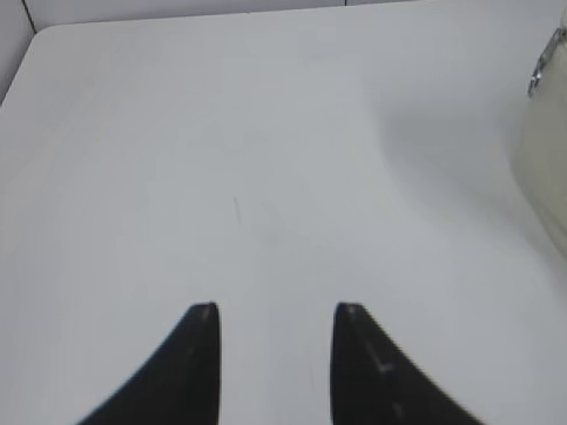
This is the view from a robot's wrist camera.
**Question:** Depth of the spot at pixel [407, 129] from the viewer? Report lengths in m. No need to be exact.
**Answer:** 0.53

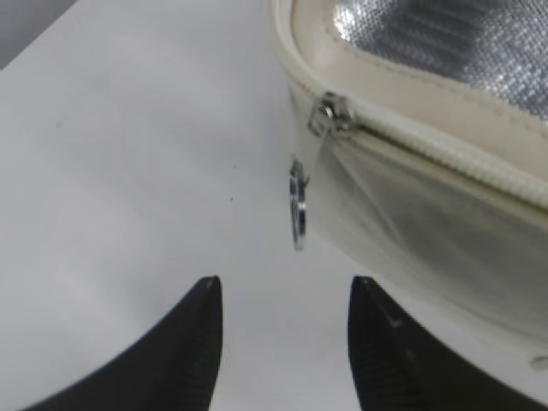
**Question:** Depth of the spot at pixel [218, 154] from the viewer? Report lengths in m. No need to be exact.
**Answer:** 0.25

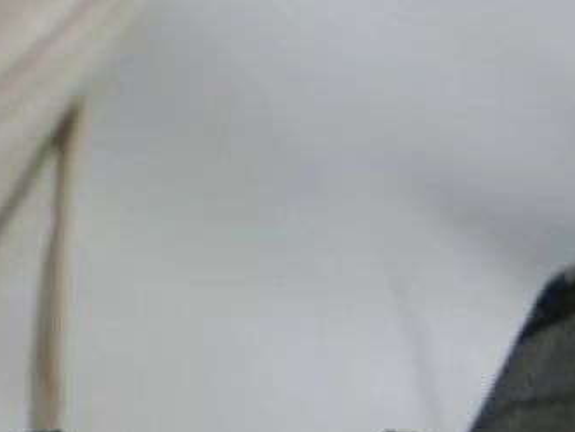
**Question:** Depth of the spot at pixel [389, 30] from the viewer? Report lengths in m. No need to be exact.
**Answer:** 0.36

